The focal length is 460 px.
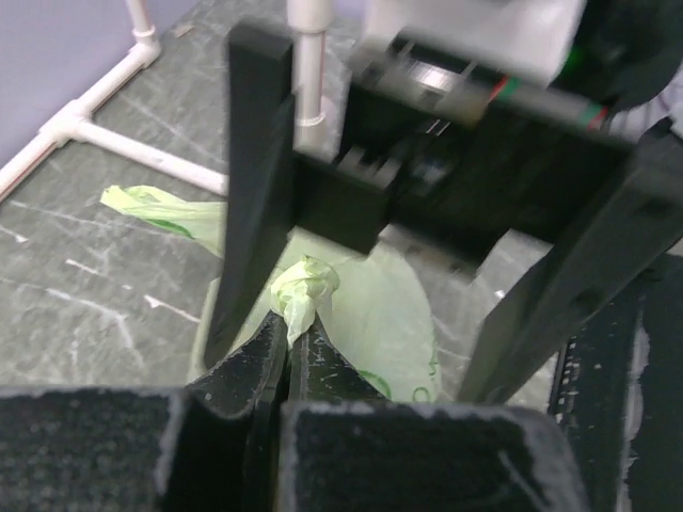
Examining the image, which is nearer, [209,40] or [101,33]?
[101,33]

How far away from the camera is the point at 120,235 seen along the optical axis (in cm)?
54.1

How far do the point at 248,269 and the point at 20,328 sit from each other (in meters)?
0.444

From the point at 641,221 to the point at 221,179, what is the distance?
1.629 feet

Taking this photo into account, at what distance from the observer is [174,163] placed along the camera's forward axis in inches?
22.48

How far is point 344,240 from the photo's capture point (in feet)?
0.671

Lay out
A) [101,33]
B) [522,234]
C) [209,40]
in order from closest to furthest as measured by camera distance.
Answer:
[522,234], [101,33], [209,40]

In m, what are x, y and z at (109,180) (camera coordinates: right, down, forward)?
(-0.304, -0.098, 0.584)

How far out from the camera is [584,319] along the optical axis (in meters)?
0.143

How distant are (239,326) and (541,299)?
0.108 metres

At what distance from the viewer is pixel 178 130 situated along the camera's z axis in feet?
2.100

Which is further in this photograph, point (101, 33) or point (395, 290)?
point (101, 33)

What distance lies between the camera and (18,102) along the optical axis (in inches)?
21.95

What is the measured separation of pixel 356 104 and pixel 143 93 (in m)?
0.629

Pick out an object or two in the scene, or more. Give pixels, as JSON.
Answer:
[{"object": "twisted bag handle", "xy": [303, 286]}]

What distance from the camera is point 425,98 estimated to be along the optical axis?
146 mm

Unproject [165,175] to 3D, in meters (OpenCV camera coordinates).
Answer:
(-0.231, -0.106, 0.594)

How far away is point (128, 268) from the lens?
0.519 meters
